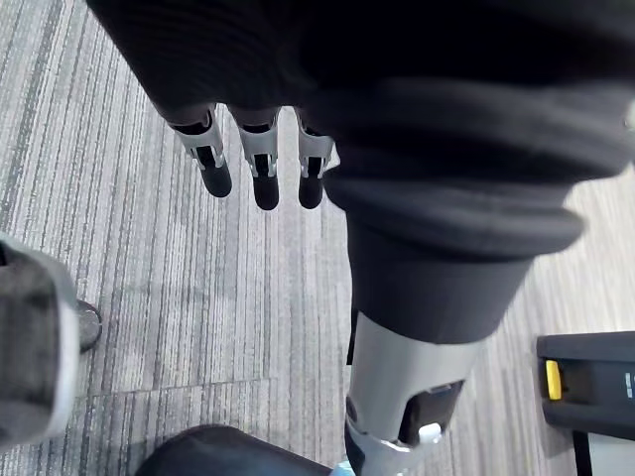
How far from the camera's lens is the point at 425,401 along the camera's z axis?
0.07 metres

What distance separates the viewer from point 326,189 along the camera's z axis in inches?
2.52

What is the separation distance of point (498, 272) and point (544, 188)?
1.6 centimetres

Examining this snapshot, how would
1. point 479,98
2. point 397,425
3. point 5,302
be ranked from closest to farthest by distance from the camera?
1. point 479,98
2. point 397,425
3. point 5,302

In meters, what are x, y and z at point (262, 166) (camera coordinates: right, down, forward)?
(-0.036, -0.046, 0.167)

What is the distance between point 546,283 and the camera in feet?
3.16

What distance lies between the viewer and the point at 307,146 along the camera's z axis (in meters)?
0.15

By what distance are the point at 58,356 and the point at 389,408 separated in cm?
17.0

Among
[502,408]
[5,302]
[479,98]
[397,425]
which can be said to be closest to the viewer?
[479,98]

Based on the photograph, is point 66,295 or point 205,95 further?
point 66,295

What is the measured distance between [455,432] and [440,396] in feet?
2.24

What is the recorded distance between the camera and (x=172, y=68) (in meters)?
0.07

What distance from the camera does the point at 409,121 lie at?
4.7 centimetres

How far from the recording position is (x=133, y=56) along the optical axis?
71 millimetres

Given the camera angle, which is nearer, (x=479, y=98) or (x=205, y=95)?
(x=479, y=98)

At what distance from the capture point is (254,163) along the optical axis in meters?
0.17

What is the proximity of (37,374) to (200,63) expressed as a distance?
17.0 cm

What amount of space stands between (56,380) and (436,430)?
17.9 cm

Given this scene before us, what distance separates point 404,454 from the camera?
0.257 ft

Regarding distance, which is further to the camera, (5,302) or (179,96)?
(5,302)

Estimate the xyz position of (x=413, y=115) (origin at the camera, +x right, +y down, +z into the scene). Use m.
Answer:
(0.013, -0.021, 0.047)

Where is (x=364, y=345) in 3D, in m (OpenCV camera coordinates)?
(0.009, 0.022, 0.067)

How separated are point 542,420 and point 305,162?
1.05 metres
